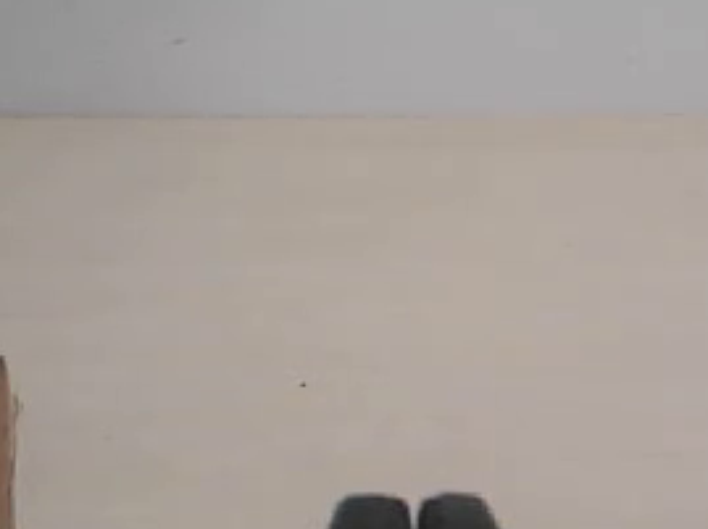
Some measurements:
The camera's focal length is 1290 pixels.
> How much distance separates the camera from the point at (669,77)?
0.65 m
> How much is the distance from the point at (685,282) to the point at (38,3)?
0.34 m
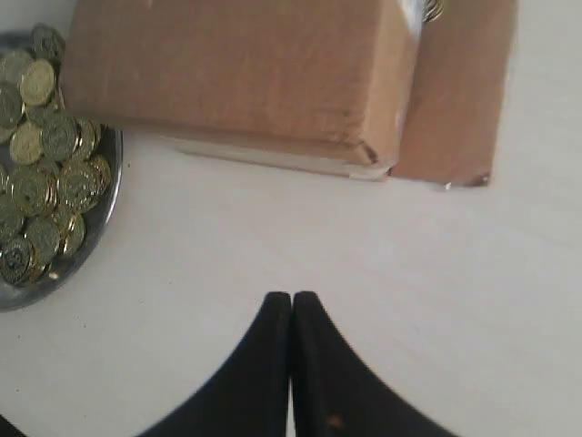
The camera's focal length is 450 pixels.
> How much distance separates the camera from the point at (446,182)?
0.24 m
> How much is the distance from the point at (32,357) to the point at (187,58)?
0.25 m
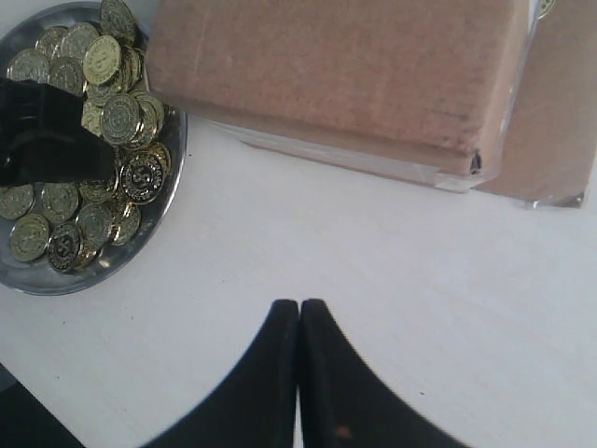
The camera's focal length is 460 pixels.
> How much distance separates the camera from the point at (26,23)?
0.34 m
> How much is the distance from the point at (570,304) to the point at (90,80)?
0.32 m
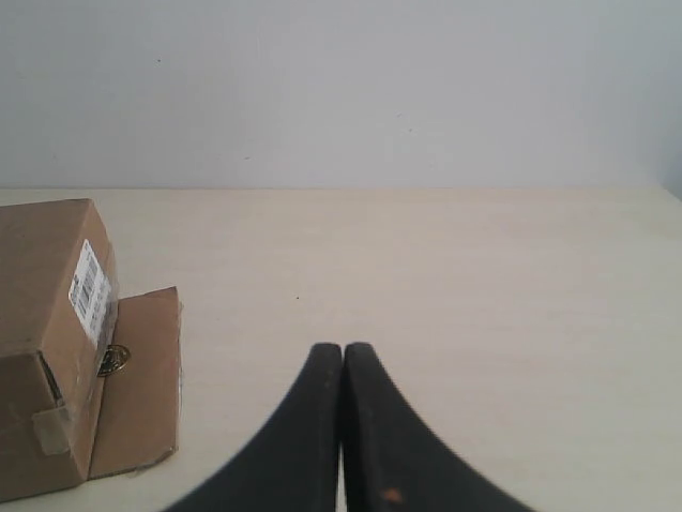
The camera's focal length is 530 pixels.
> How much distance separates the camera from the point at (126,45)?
0.56 m
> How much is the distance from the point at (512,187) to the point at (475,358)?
0.33 m
